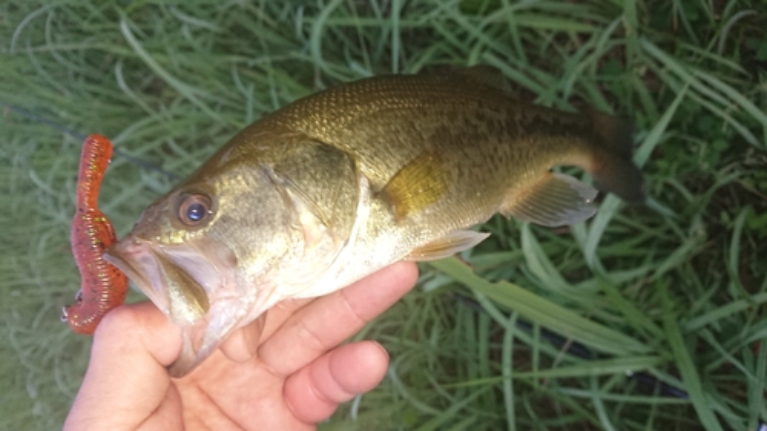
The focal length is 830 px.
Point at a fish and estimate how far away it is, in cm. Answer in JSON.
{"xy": [362, 195], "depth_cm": 35.9}
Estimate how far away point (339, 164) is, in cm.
35.4
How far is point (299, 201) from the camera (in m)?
0.35
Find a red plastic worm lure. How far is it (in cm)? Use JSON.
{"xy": [92, 244], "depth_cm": 36.0}
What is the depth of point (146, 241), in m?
0.33
